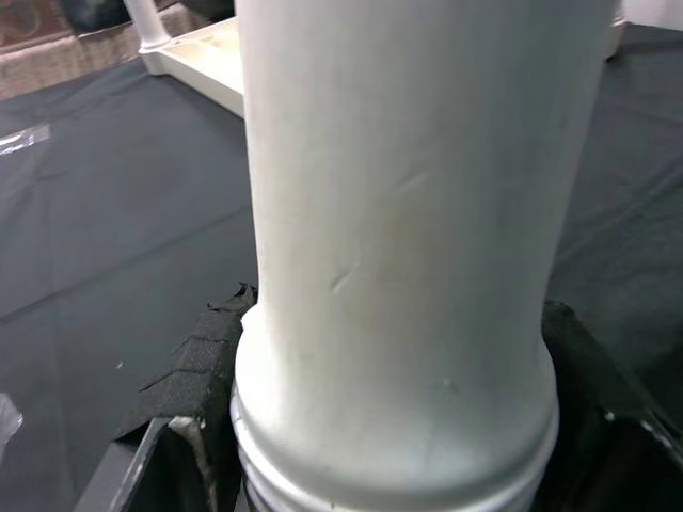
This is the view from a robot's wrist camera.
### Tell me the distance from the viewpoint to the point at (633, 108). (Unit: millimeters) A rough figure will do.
363 millimetres

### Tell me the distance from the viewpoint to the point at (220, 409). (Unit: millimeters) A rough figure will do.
64 millimetres

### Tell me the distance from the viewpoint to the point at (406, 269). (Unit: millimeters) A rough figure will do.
55 millimetres

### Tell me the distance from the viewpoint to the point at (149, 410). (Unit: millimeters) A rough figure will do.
61 millimetres

